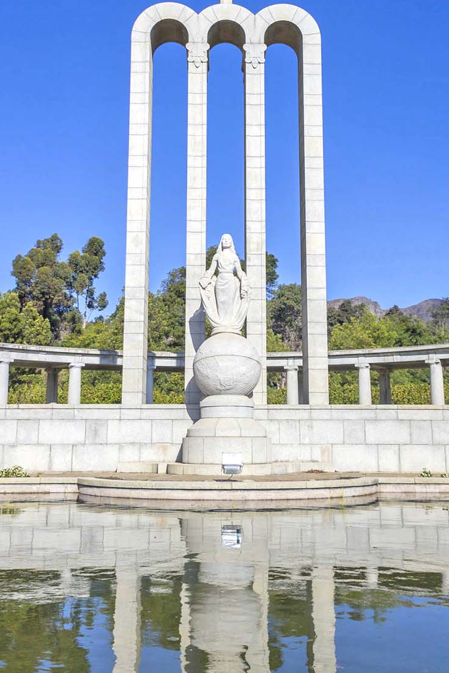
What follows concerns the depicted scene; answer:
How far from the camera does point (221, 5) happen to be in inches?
1063

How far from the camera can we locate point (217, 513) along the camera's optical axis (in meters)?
13.1

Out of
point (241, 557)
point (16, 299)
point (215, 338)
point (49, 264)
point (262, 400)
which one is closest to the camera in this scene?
point (241, 557)

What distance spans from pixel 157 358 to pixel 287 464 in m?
21.1

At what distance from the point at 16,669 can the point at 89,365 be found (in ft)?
128

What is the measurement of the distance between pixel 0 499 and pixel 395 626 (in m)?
12.3

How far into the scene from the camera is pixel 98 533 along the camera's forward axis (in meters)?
10.5

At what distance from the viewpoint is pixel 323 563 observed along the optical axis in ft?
26.6

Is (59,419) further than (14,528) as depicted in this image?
Yes

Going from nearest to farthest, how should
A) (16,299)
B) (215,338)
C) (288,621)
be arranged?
(288,621)
(215,338)
(16,299)

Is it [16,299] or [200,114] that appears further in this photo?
[16,299]

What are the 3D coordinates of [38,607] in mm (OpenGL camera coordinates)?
(-1618, -2352, -6198)

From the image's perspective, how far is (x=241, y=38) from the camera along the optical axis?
91.6 feet

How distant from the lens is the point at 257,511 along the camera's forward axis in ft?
43.8

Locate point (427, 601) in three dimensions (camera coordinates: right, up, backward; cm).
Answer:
(188, -243, -649)

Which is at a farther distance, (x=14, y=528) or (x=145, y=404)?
(x=145, y=404)

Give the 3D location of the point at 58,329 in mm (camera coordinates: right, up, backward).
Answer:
(-18494, 870, -76887)

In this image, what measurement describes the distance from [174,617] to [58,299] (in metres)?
72.4

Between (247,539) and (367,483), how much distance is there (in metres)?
6.61

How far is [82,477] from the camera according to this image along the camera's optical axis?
1647 centimetres

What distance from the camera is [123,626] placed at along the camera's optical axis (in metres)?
5.70

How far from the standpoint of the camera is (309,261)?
25864mm

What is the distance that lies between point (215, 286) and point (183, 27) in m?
12.5
